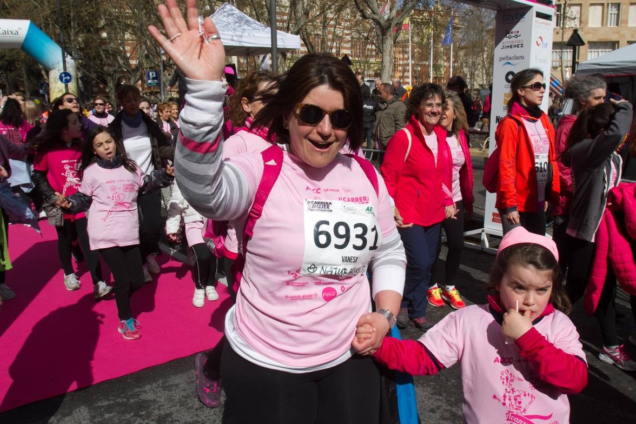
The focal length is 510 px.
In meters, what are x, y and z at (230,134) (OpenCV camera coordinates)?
(-0.74, -0.66, 4.30)

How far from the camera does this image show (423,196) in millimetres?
4322

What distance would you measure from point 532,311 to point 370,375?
664 millimetres

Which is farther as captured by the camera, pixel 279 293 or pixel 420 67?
pixel 420 67

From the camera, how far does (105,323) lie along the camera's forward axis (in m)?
4.73

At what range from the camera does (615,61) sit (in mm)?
10687

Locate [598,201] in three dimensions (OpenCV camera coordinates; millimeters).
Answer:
(2021, -72, 3629)

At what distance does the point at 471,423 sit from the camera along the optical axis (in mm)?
1957

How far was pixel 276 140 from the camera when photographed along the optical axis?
1.88m

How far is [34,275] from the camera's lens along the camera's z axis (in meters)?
6.22

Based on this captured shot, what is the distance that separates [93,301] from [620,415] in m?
4.76

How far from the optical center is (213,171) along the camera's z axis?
138 centimetres

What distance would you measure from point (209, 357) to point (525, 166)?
3049 mm

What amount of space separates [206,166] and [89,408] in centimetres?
272

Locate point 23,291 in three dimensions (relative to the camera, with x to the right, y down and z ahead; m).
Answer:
(-3.28, 0.88, 5.68)

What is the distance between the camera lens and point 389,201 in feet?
6.51

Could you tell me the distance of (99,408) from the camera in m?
3.35

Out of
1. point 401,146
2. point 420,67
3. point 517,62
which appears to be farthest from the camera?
point 420,67

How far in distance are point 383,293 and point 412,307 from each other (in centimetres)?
266

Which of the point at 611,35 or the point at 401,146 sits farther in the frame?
the point at 611,35

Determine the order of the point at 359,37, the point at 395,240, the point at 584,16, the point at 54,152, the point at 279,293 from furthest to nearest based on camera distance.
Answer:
the point at 584,16
the point at 359,37
the point at 54,152
the point at 395,240
the point at 279,293

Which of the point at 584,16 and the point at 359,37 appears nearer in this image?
the point at 359,37

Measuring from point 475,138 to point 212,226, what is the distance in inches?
829
